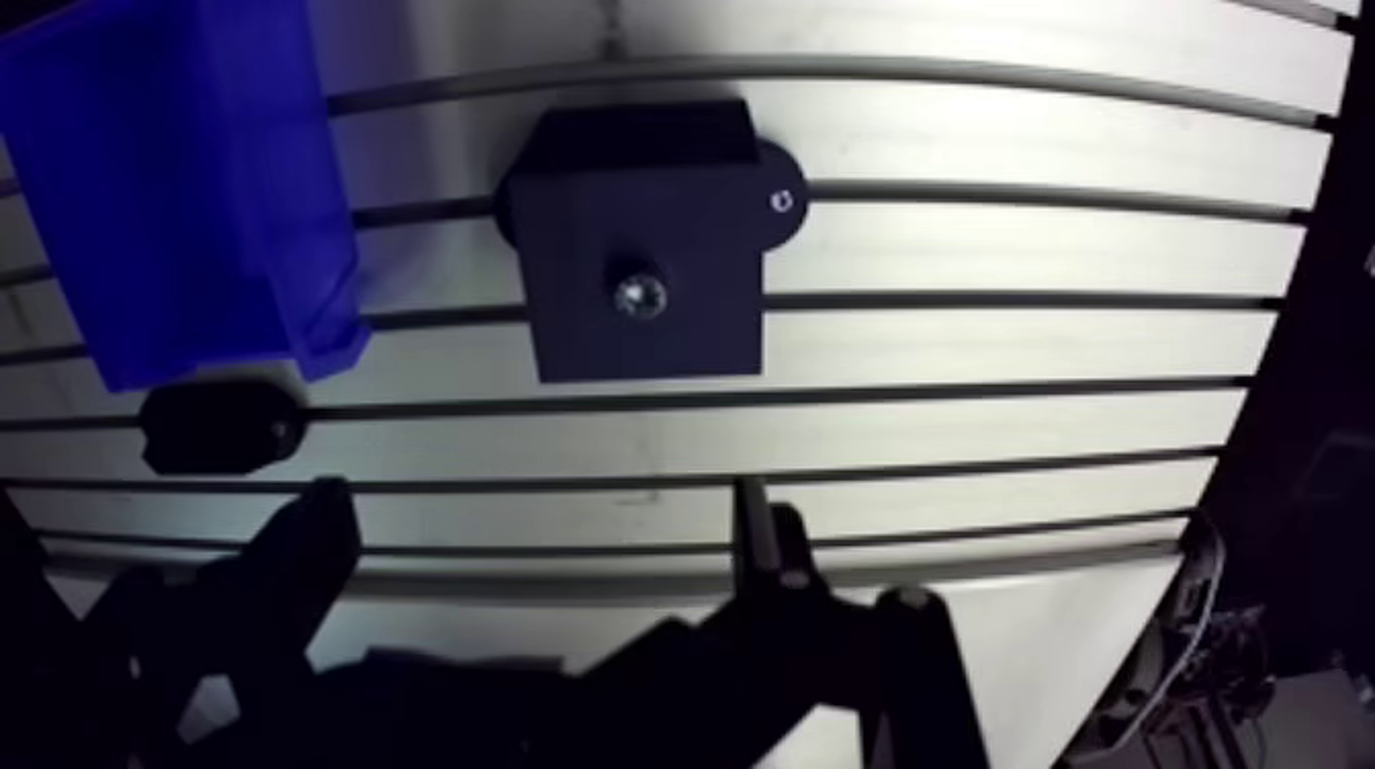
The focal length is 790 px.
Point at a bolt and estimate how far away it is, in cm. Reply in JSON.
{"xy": [641, 291], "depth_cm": 23.6}
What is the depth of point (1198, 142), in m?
0.267
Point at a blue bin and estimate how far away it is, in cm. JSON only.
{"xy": [164, 123], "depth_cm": 26.0}
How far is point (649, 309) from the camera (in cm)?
23.7
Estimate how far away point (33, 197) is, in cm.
20.3
